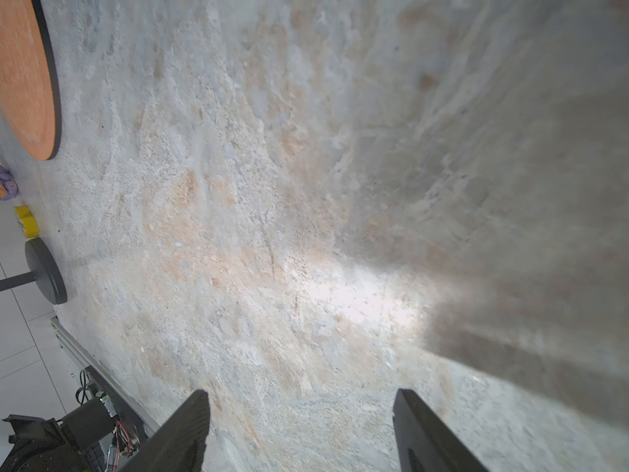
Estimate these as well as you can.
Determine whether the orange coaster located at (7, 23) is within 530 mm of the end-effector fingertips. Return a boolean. True
